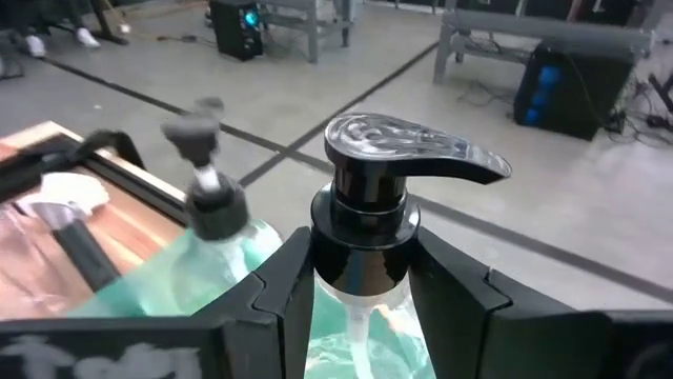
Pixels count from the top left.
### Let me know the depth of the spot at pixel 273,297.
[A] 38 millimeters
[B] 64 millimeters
[B] 64 millimeters

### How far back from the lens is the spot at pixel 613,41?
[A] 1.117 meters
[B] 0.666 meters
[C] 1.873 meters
[C] 1.873 meters

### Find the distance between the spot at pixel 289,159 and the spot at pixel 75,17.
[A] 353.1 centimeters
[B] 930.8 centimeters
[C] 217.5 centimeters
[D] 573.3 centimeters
[A] 353.1 centimeters

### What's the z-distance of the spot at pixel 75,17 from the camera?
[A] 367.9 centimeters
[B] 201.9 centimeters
[A] 367.9 centimeters

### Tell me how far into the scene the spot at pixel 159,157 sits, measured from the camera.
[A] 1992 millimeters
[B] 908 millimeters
[A] 1992 millimeters

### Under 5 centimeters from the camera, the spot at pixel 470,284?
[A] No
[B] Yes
[A] No

